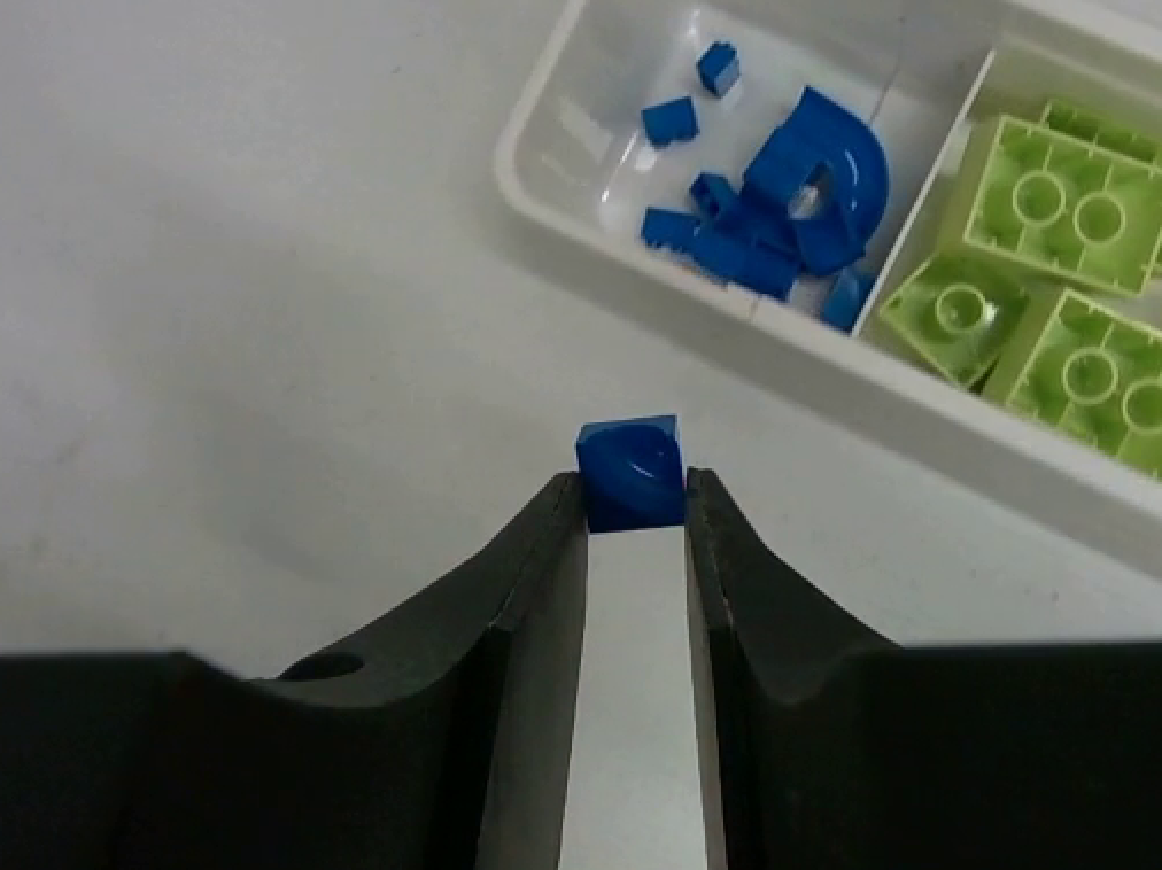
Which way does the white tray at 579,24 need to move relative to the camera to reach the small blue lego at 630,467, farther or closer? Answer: closer
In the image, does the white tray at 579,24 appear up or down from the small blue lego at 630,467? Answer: up
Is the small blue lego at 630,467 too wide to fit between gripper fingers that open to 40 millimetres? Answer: No.
